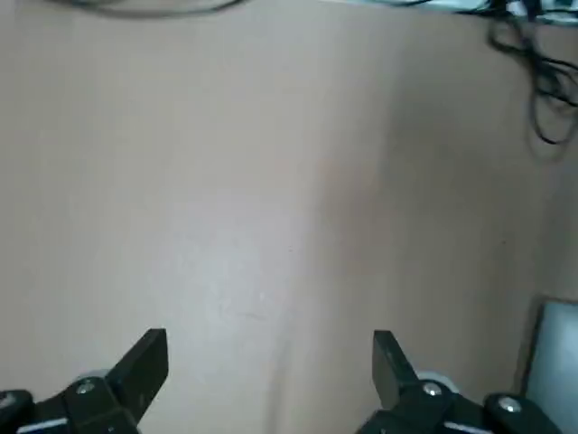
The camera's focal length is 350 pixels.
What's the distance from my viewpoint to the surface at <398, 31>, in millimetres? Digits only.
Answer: 477
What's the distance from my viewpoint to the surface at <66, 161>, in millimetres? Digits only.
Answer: 504
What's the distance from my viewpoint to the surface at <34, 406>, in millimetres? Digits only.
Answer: 98
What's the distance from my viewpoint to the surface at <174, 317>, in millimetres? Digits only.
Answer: 510
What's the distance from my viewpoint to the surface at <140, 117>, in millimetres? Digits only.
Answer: 497
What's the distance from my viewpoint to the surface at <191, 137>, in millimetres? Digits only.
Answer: 495
